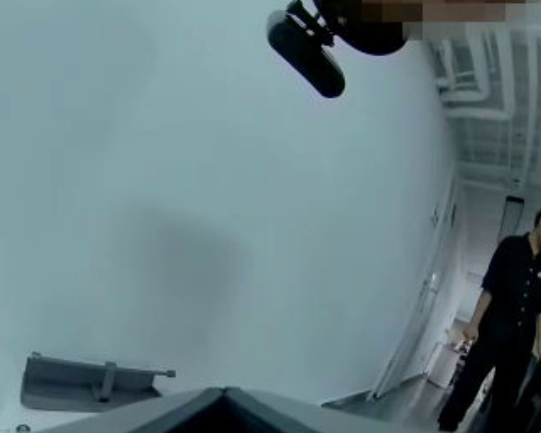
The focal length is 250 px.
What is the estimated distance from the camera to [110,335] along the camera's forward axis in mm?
382

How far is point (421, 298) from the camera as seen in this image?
189.2 centimetres

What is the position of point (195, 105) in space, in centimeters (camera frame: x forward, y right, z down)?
(46.6, -13.5, -21.6)

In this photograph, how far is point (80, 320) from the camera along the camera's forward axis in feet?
1.123

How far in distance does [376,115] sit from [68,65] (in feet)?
3.231

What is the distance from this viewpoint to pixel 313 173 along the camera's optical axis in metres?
0.735

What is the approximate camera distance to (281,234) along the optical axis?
0.670 meters

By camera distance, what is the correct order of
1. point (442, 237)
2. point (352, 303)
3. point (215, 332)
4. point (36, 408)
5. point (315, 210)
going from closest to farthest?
point (36, 408), point (215, 332), point (315, 210), point (352, 303), point (442, 237)

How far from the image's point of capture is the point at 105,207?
36.8 cm

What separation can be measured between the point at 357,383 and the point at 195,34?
1.757 metres

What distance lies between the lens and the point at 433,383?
11.184 feet

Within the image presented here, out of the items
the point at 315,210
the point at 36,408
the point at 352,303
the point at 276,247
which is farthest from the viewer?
the point at 352,303

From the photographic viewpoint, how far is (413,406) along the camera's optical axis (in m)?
2.065

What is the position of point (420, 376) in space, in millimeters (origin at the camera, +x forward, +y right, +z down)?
(2973, 2192, 2084)

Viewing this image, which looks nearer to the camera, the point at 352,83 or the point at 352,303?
the point at 352,83

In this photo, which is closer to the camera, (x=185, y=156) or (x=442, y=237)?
(x=185, y=156)

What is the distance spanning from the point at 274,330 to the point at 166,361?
34.4 cm

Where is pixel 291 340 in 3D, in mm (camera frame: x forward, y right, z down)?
(781, 81, 404)

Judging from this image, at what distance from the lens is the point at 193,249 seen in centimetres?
49.6

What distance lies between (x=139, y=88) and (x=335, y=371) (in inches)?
50.61

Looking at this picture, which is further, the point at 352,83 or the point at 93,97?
the point at 352,83

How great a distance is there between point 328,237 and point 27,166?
787 millimetres

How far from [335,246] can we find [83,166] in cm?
75.7
